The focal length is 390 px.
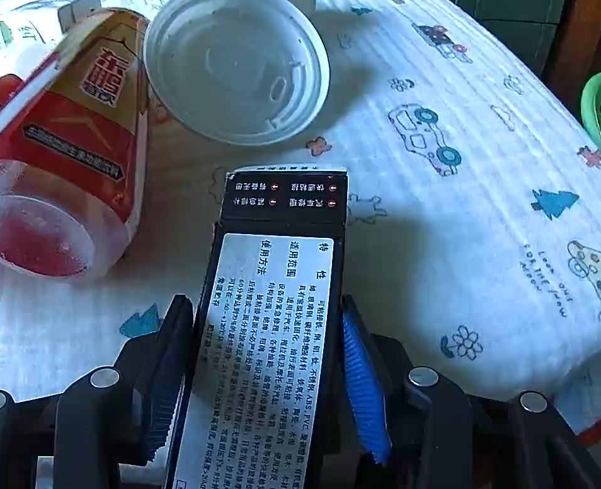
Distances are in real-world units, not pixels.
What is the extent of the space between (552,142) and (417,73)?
9.4cm

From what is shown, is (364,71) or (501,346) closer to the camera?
(501,346)

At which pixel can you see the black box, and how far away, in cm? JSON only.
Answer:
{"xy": [261, 365], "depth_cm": 10.7}

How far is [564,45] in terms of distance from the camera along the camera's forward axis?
858 millimetres

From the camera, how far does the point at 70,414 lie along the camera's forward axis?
63 mm

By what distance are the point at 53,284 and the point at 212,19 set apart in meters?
0.155

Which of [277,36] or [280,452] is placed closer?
[280,452]

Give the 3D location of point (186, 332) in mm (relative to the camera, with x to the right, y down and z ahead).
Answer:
(-33, 26, 109)

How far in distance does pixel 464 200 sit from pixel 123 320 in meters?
0.153

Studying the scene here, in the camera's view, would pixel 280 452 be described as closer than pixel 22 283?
Yes

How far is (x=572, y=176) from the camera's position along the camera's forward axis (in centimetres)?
16.8

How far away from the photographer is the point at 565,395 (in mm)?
118

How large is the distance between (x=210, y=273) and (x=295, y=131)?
0.303 feet

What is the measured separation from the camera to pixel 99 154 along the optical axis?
0.116m

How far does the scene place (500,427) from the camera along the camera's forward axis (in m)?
0.071

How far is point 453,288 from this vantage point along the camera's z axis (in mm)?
142

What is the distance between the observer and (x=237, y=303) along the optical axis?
0.117 meters

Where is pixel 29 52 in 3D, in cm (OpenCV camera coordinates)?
(-16.5, -11.6, 17.5)
